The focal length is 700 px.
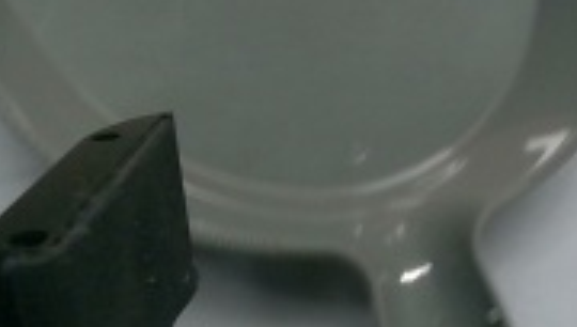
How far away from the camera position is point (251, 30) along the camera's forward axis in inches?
8.15

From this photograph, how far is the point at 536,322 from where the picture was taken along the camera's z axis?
0.174 meters

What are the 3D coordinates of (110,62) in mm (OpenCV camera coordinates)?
(-48, -27, 206)

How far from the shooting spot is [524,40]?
205mm

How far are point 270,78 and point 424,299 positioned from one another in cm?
7.6

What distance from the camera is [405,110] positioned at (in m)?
0.196

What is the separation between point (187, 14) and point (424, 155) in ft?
0.258

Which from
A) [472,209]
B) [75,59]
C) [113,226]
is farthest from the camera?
[75,59]

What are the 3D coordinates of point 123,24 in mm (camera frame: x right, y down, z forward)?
(-45, -38, 209)

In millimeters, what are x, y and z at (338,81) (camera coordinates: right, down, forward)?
(15, -23, 200)

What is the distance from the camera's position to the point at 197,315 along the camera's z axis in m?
0.177

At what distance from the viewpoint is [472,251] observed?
17.4 cm

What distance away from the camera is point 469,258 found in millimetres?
174

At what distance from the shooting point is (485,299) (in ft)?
0.558

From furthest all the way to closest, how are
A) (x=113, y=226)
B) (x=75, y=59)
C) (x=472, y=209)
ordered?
(x=75, y=59) > (x=472, y=209) > (x=113, y=226)

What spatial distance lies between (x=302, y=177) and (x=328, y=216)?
1.3cm

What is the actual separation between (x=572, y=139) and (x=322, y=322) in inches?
3.45

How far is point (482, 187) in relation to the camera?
0.185 metres

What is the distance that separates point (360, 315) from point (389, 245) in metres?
0.020

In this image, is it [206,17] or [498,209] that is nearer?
[498,209]

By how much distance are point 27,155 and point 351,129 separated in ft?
0.277

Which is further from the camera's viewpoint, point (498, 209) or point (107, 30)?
point (107, 30)
